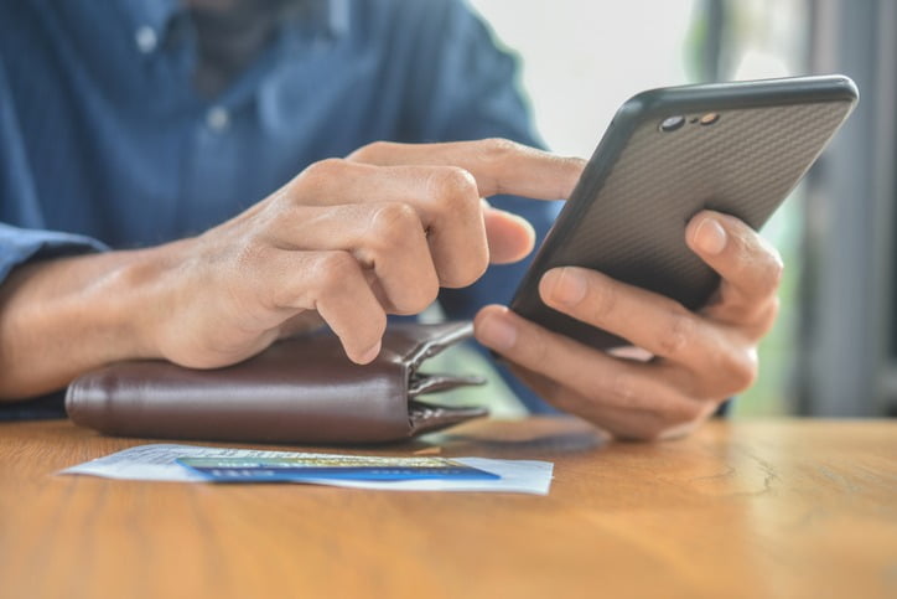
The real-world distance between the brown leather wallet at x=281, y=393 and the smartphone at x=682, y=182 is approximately 6 inches.
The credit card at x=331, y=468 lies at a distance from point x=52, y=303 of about 7 inches.
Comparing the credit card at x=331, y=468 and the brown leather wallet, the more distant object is the brown leather wallet.
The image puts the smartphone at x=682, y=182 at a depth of 18 inches.
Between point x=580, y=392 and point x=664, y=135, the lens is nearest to point x=664, y=135.
